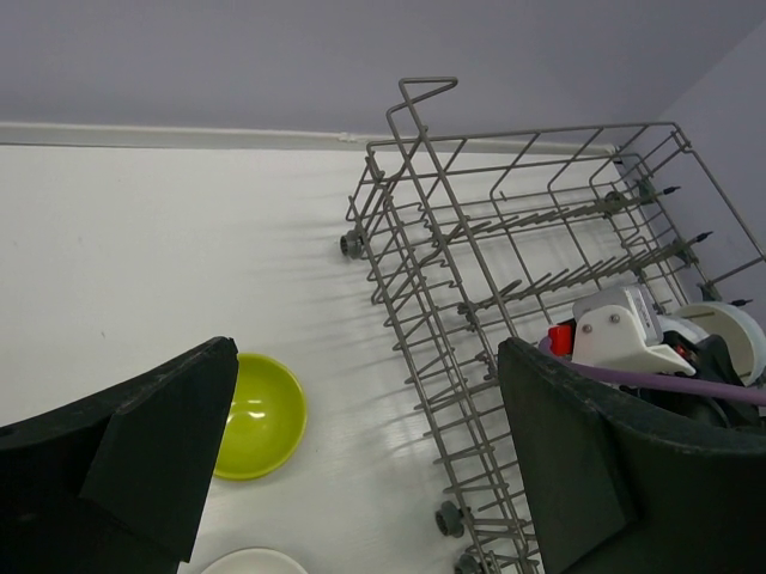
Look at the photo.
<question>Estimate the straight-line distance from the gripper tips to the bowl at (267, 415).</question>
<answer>about 34.0 cm</answer>
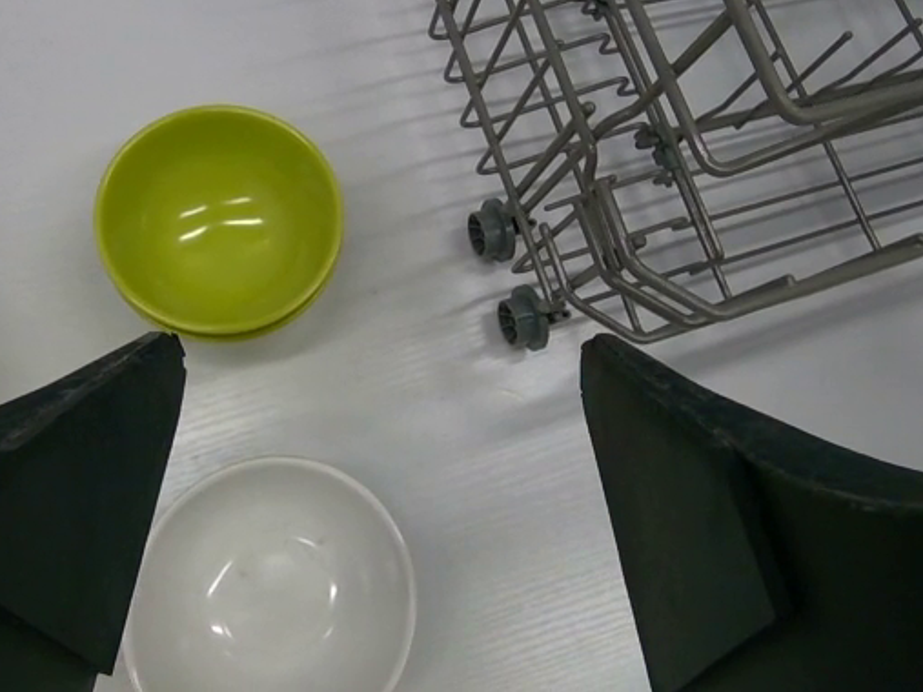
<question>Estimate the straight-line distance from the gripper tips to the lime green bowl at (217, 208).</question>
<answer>about 24.3 cm</answer>
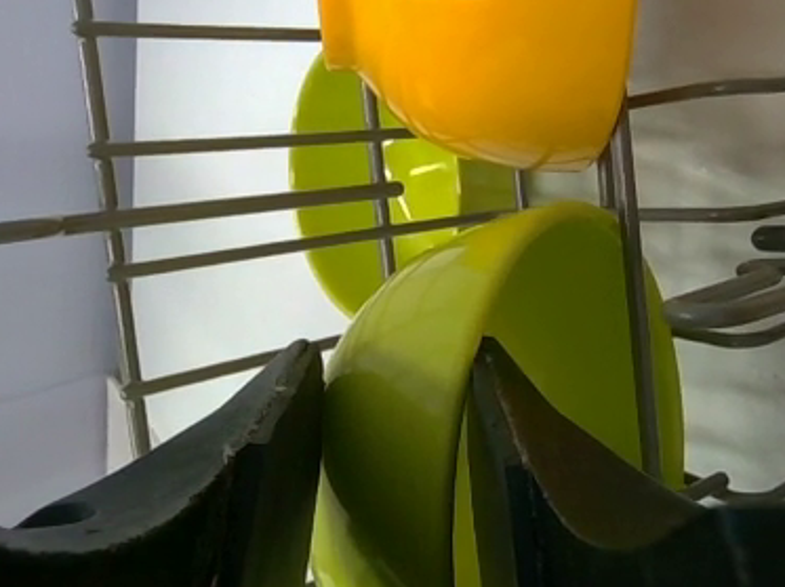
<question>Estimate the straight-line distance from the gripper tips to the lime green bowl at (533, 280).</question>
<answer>about 4.2 cm</answer>
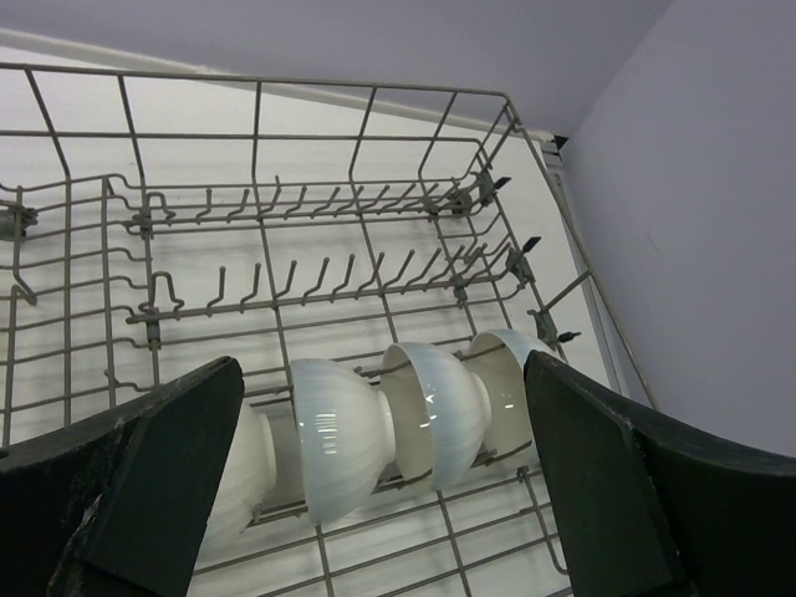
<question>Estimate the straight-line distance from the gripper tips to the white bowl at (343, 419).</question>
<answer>about 17.8 cm</answer>
